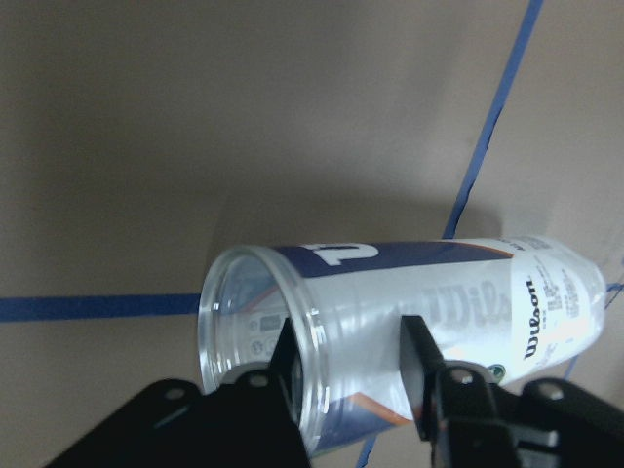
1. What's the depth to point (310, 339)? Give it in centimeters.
about 13.4 cm
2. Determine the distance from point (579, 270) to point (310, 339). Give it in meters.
about 0.163 m
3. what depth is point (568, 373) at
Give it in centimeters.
about 45.5 cm
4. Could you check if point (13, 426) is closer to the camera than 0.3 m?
yes
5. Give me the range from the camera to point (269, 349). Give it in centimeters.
about 19.2 cm
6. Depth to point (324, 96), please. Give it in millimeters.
about 198 mm
